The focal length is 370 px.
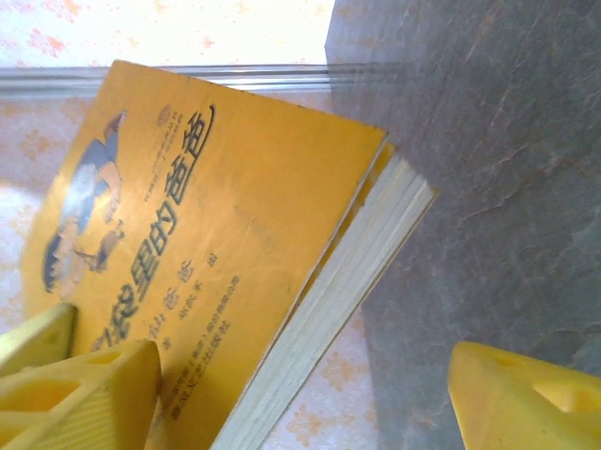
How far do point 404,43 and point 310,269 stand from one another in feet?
1.087

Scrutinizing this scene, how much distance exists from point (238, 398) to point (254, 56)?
69.1cm

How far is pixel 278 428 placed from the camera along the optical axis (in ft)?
1.841

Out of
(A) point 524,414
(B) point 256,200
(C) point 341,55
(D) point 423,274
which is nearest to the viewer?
(A) point 524,414

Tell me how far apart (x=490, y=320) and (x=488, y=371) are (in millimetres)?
187

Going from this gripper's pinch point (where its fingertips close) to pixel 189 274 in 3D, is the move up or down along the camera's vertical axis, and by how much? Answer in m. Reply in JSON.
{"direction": "up", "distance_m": 0.022}

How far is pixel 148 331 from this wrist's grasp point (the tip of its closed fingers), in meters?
0.045

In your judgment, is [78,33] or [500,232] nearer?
[500,232]

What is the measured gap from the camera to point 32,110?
65.4 centimetres

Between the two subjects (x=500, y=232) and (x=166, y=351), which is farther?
(x=500, y=232)

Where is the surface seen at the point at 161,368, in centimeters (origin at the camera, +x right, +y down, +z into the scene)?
(-3.8, 3.9, 9.6)

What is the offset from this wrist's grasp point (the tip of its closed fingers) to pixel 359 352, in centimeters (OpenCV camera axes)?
(9.0, 18.0, 50.9)

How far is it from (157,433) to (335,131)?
8.4cm

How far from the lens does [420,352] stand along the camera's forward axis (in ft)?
1.155

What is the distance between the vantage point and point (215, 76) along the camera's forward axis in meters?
0.681

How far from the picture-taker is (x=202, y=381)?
8.3 cm

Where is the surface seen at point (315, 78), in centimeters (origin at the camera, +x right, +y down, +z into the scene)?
(2.3, -27.9, 70.9)

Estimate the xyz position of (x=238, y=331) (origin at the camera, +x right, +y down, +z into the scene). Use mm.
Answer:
(-14, 24, 80)

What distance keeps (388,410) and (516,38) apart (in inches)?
16.73

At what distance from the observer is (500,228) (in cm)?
22.4

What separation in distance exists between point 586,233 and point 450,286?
5.18 inches

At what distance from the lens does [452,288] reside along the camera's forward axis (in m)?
0.286

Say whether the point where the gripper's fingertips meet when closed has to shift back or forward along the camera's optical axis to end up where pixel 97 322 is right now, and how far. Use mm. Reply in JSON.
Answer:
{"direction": "forward", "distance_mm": 32}

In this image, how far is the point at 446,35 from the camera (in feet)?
0.876

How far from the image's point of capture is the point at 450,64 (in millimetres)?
264

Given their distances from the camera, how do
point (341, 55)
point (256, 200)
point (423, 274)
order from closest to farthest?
point (256, 200), point (423, 274), point (341, 55)

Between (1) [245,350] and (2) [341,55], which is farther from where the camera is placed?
(2) [341,55]
